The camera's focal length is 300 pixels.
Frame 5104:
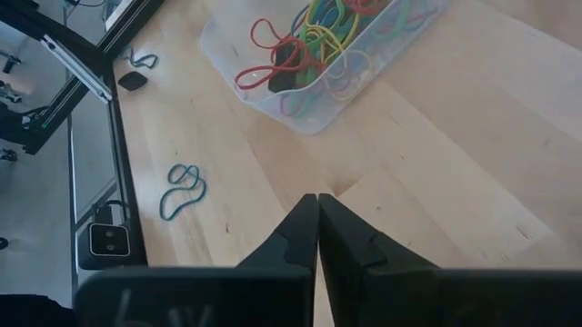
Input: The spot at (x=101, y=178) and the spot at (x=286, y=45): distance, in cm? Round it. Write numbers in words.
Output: two hundred thirty-six centimetres
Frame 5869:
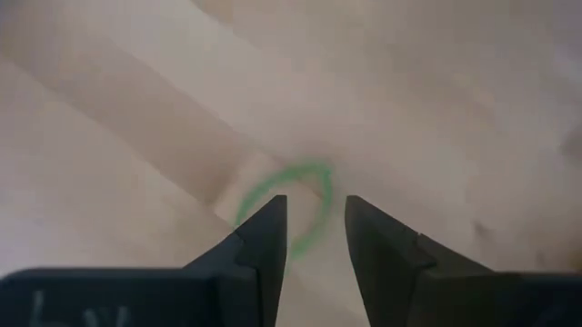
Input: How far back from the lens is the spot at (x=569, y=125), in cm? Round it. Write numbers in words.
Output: sixteen centimetres
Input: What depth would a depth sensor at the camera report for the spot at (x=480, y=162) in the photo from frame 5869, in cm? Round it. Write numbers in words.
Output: sixteen centimetres
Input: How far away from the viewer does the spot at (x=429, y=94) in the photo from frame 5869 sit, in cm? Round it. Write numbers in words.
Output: seventeen centimetres
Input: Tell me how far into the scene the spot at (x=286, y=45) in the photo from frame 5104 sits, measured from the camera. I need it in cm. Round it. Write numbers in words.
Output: thirty centimetres
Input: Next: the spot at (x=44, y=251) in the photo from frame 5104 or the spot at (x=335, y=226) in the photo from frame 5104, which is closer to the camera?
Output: the spot at (x=335, y=226) in the photo from frame 5104
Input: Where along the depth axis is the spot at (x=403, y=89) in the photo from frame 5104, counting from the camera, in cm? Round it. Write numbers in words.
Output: twenty-five centimetres
